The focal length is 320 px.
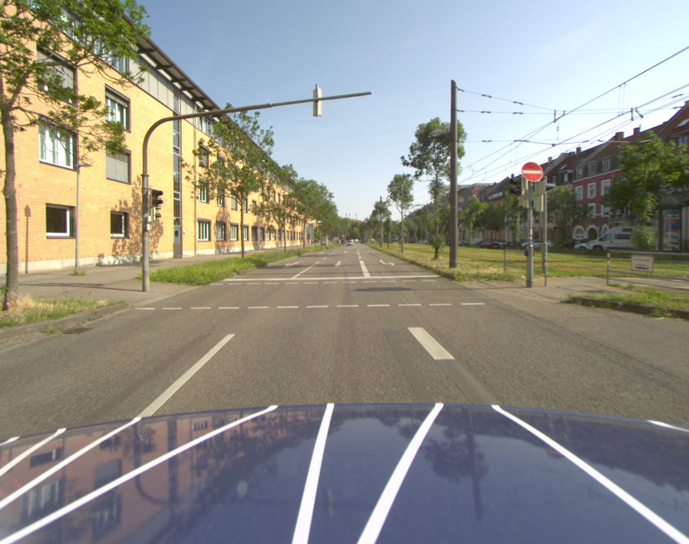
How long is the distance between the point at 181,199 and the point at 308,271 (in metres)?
14.4

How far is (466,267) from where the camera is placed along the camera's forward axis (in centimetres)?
1535

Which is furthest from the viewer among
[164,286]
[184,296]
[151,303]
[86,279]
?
[86,279]

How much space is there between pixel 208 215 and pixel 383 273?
20816 mm

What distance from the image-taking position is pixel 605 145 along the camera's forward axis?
53.2 metres

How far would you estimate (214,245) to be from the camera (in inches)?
1196

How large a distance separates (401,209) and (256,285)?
75.4 feet

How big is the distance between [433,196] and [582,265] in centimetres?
797

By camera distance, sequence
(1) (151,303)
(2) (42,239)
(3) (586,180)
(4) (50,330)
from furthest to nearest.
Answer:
(3) (586,180) > (2) (42,239) > (1) (151,303) > (4) (50,330)

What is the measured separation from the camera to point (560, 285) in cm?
1028

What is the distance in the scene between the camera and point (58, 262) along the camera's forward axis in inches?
554

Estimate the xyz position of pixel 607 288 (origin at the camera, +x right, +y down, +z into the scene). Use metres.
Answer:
(7.37, 0.42, 9.51)

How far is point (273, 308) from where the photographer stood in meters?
8.11

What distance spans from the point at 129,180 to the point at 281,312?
17.1 m

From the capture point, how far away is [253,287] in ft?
38.5

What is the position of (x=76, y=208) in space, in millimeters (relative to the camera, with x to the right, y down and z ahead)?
(-13074, -3099, 14837)

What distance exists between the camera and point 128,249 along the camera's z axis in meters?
18.6

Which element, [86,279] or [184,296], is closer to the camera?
[184,296]

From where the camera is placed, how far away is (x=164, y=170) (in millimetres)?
21761

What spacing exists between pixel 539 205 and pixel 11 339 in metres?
14.8

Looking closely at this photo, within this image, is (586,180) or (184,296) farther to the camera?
(586,180)

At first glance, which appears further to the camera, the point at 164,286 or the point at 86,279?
the point at 86,279

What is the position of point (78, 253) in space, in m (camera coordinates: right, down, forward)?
(-13.08, -0.90, 15.14)
